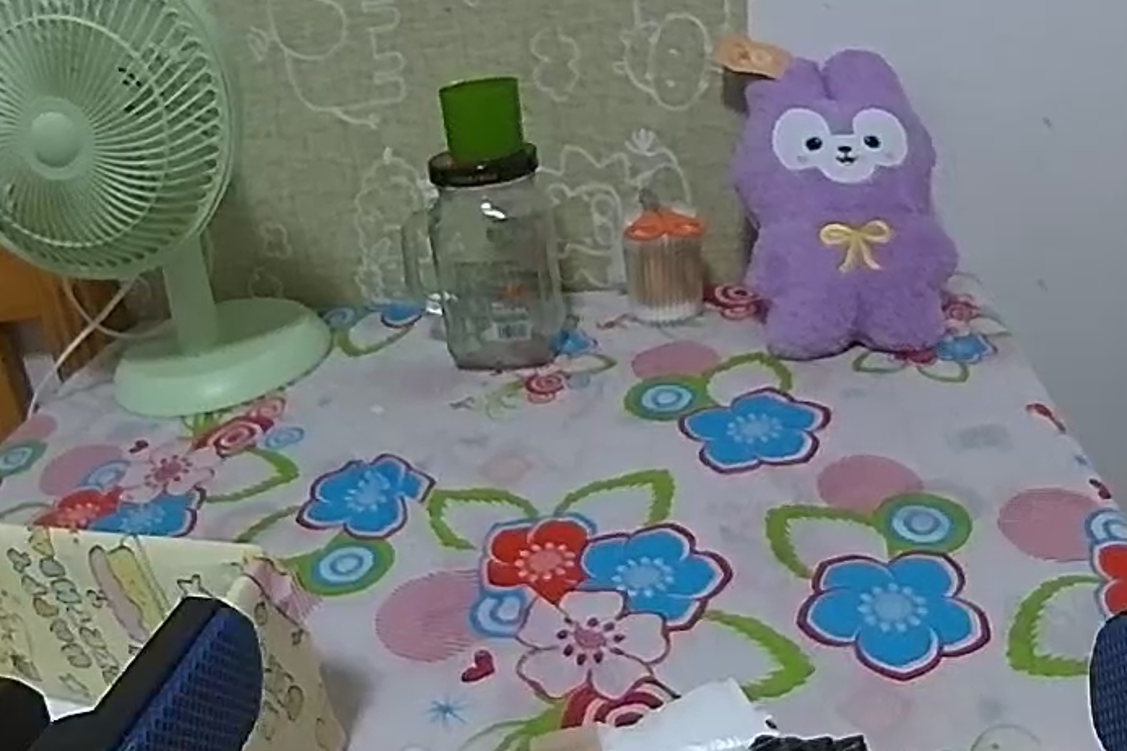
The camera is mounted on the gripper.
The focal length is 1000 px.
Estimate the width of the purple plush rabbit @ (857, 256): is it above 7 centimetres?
Yes.
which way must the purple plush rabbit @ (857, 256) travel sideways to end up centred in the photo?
Left.
